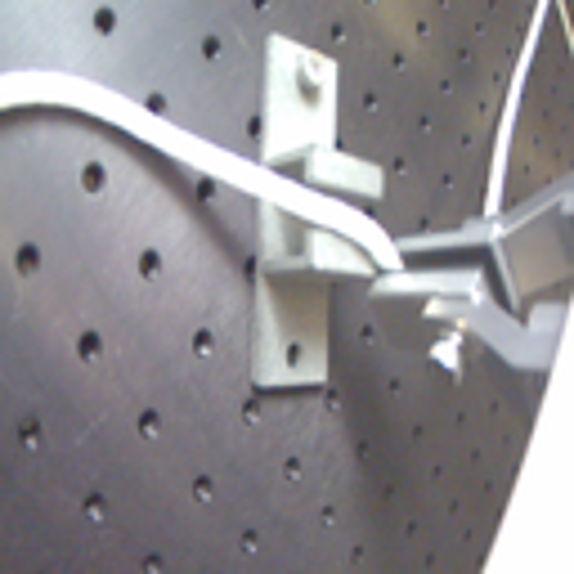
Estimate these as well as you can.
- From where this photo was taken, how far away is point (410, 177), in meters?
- About 0.196 m from the camera.
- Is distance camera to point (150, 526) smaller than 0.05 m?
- No.
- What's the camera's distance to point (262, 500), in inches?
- I'd estimate 6.1 in.
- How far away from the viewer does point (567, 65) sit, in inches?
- About 12.5 in.
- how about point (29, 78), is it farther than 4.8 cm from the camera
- Yes.
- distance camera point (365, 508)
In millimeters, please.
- Roughly 184 mm.
